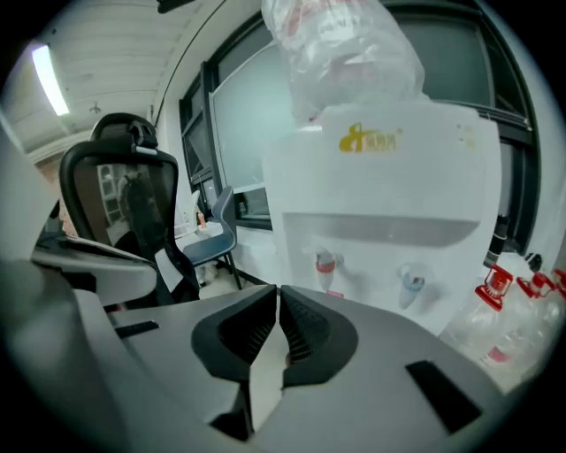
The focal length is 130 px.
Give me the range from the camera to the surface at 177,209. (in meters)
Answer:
1.9 meters.
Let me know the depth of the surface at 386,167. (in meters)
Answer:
0.1 meters.
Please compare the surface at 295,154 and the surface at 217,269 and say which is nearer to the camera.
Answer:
The surface at 295,154.
